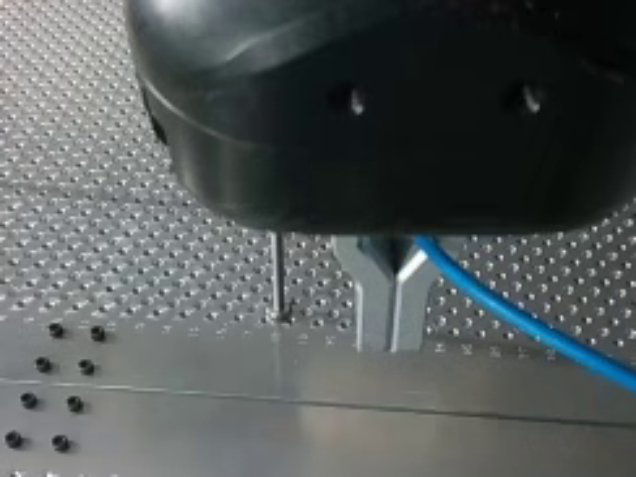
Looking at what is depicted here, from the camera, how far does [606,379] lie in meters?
0.551

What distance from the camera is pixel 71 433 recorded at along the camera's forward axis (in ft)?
1.679

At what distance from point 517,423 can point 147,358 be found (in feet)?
0.850

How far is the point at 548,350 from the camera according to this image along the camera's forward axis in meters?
0.569

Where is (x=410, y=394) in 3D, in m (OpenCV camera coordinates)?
(0.064, 0.107, 0.538)

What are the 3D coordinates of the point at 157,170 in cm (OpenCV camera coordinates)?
(-14.1, -5.9, 70.2)

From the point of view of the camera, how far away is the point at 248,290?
60.4 cm

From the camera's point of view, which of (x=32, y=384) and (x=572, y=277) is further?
(x=572, y=277)

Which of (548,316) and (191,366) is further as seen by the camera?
(548,316)

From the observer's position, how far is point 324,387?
1.777ft

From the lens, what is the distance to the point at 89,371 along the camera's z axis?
54.7 cm

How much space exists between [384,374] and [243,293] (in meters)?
0.127

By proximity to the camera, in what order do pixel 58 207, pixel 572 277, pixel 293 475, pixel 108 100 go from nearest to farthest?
1. pixel 293 475
2. pixel 572 277
3. pixel 58 207
4. pixel 108 100

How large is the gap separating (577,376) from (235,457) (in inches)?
9.63

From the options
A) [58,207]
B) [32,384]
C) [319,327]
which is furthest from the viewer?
[58,207]

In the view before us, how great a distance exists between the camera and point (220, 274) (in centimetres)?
61.6

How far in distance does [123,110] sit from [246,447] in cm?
38.7

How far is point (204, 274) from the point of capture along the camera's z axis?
0.615 meters

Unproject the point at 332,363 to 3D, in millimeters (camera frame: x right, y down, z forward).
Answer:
(10, 89, 556)

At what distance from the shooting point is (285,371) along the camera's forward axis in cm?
55.0

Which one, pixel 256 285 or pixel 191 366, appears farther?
pixel 256 285

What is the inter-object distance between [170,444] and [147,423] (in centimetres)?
2.4

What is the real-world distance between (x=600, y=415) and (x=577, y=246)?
0.163 m
